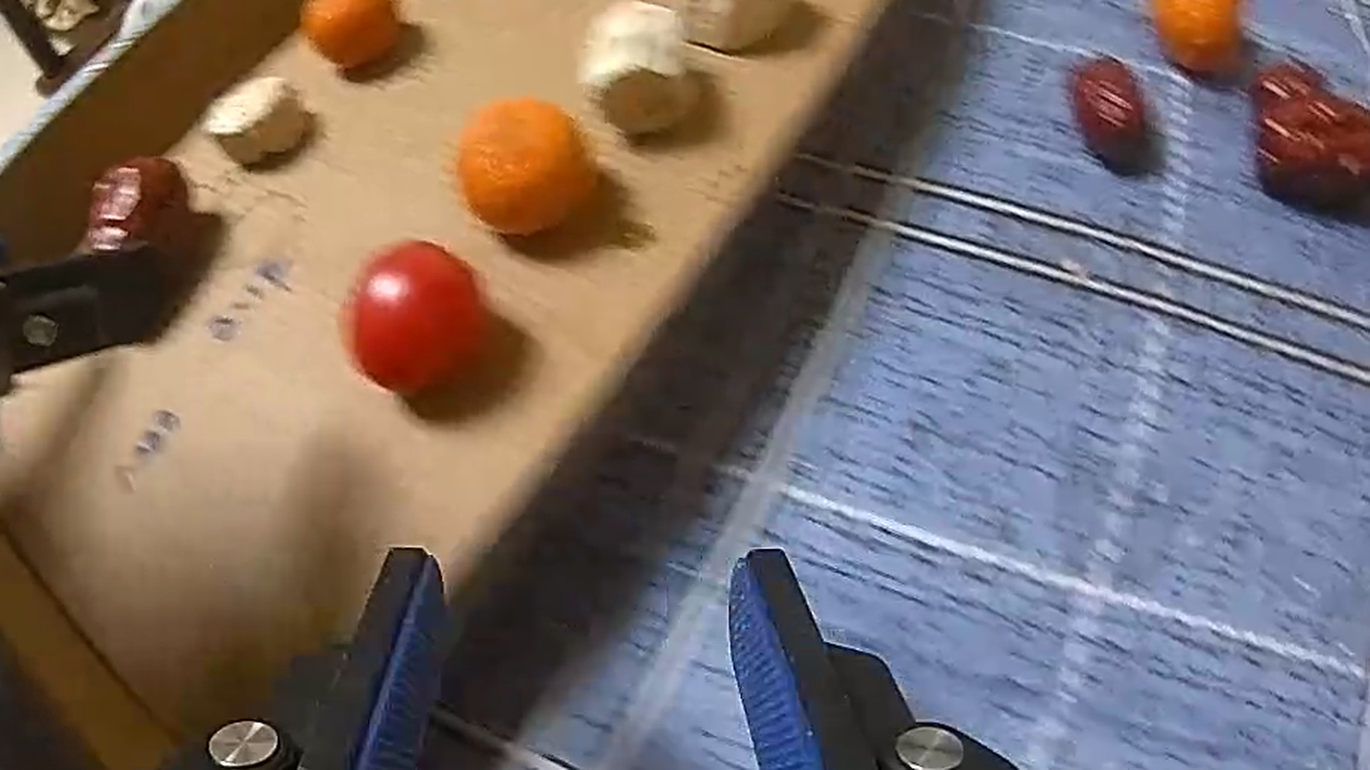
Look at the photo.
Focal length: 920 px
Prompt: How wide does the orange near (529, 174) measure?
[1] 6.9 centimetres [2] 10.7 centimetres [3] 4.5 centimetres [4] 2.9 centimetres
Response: 4

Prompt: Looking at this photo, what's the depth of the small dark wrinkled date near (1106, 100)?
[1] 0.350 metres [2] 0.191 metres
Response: 2

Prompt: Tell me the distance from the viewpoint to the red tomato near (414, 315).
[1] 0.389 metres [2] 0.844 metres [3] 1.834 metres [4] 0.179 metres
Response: 4

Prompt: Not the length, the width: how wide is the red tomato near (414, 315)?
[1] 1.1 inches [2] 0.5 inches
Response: 1

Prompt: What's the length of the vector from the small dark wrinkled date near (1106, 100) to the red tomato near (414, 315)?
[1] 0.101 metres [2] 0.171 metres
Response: 2

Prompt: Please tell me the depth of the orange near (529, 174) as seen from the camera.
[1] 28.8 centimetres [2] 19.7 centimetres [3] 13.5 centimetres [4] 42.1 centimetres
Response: 2

